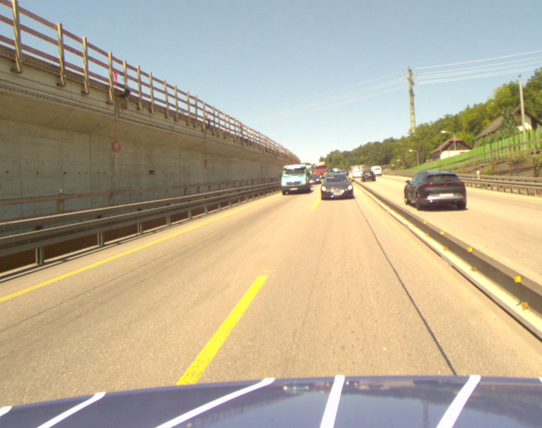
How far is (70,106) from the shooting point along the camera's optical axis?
528 inches

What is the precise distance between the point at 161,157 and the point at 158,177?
109 centimetres

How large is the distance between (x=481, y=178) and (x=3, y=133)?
25.3 m

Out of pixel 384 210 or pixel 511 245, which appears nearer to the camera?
pixel 511 245

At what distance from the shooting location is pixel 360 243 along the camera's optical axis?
30.2 ft

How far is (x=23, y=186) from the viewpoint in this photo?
516 inches

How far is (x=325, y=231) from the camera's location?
11052 mm

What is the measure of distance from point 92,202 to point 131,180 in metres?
2.84

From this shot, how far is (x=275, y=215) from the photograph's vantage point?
16.4 m

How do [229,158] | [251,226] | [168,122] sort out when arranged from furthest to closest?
[229,158] → [168,122] → [251,226]

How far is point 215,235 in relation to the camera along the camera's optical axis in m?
12.2

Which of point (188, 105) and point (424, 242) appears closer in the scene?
point (424, 242)

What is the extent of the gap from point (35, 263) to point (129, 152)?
10.1m

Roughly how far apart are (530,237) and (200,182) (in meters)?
21.8

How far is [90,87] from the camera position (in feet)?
47.3

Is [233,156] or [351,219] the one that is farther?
[233,156]

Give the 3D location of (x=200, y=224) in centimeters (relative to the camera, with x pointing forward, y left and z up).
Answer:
(1527, 237, -31)

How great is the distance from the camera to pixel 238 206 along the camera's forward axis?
2281 centimetres

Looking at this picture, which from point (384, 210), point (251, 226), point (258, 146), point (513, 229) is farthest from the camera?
point (258, 146)

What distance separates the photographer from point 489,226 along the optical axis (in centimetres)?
1035

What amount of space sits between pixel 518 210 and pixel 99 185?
15955 mm

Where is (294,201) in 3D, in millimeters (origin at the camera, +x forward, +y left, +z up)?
(23262, -1577, 753)

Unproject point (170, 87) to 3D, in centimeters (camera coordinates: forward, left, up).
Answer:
(2020, 471, 623)
